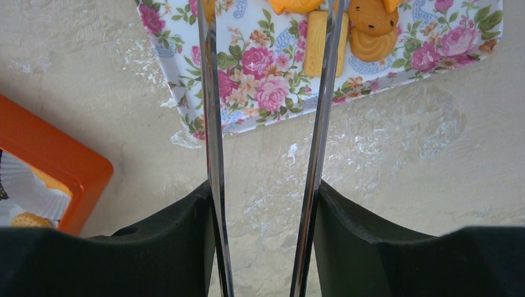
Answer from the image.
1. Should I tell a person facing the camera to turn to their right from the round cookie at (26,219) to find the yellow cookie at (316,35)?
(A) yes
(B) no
B
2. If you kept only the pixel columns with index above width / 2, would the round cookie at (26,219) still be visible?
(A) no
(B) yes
A
